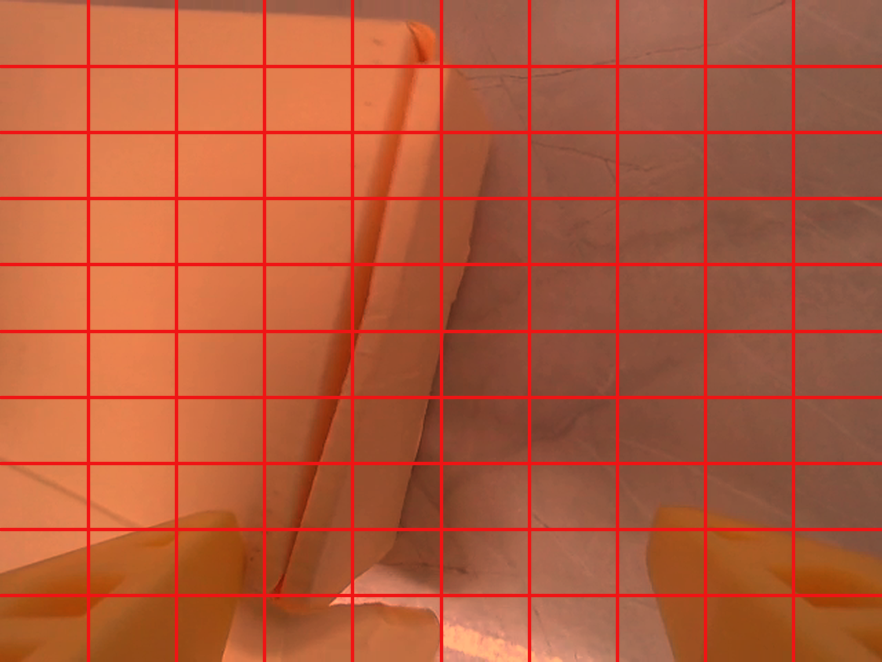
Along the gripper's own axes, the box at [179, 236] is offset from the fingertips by fifty-one millimetres left, forty-three millimetres up and thirty-four millimetres forward.
